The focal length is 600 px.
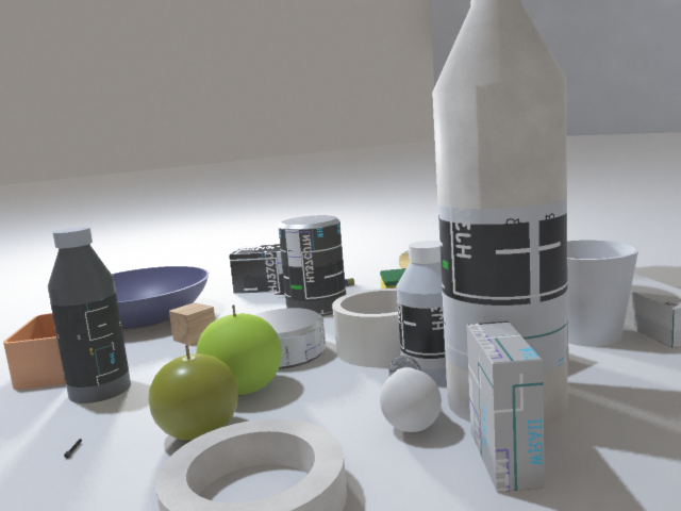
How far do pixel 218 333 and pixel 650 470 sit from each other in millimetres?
317

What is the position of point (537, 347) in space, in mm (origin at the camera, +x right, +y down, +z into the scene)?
(133, 62, 403)

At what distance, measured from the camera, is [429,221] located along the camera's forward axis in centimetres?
128.1

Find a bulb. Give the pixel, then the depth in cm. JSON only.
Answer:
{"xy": [410, 396], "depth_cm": 40.4}

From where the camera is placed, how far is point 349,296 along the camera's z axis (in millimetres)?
600

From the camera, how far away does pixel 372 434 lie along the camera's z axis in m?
0.425

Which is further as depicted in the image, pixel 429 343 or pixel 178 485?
pixel 429 343

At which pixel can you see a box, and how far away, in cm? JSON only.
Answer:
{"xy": [507, 406], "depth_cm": 33.6}

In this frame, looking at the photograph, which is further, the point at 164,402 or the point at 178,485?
the point at 164,402

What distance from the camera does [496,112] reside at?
37.1cm

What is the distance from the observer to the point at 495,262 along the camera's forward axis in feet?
1.287

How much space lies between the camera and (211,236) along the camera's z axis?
4.356ft

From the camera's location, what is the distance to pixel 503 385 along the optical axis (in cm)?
33.4

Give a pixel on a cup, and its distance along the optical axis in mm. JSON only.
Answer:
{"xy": [598, 290], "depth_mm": 527}

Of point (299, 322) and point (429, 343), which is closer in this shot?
point (429, 343)

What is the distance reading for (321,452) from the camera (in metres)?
0.361

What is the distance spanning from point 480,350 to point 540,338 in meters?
0.065

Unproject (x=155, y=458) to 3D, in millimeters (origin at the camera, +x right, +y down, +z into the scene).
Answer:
(-129, 141, 418)

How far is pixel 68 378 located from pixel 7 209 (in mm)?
2221

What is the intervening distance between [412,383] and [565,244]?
14.1 cm
